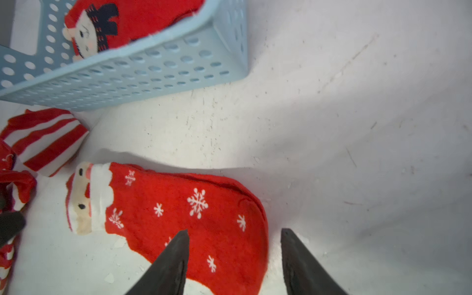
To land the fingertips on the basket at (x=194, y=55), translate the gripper 1.1 inches left, 3.5 inches up and 2.5 inches forward.
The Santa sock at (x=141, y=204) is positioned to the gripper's left.
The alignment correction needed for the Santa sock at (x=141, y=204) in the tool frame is 3.8 inches left and 1.7 inches down.
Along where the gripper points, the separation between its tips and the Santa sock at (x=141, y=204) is 2.6 inches.
